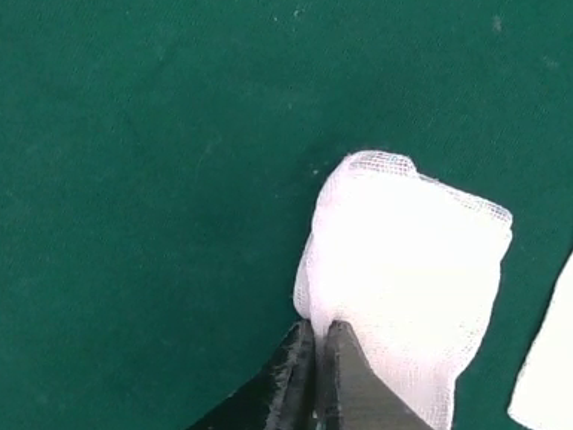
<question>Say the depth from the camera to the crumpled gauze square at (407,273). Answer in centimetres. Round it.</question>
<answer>14 centimetres</answer>
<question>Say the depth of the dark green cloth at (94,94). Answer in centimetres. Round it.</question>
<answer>14 centimetres</answer>
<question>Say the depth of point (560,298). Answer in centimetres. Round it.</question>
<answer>15 centimetres</answer>
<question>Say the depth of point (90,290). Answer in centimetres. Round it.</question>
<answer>15 centimetres</answer>
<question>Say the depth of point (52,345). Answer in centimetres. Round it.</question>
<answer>15 centimetres</answer>
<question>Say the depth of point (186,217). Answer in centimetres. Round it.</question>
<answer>15 centimetres</answer>
